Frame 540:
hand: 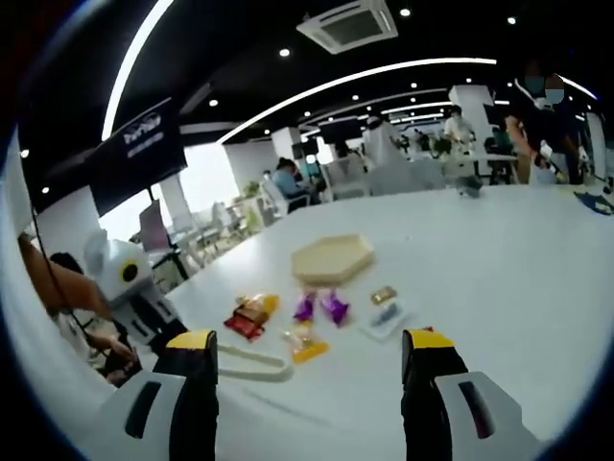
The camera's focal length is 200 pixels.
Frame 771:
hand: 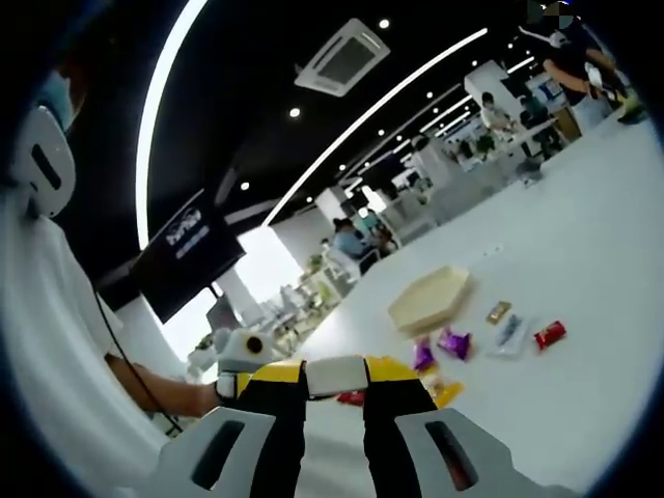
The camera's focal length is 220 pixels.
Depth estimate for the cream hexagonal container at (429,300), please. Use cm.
47.2 cm.
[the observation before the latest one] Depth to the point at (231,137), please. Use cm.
512.0 cm.
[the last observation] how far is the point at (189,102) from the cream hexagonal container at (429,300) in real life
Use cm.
249.3 cm.
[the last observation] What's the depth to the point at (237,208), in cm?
444.9 cm.
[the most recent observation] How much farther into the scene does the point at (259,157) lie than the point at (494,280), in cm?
292.2 cm.
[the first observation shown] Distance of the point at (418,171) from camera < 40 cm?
No.
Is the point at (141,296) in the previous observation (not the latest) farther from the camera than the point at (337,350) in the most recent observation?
No.
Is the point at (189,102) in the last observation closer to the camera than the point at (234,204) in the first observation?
Yes.
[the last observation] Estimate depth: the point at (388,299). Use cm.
67.8 cm.
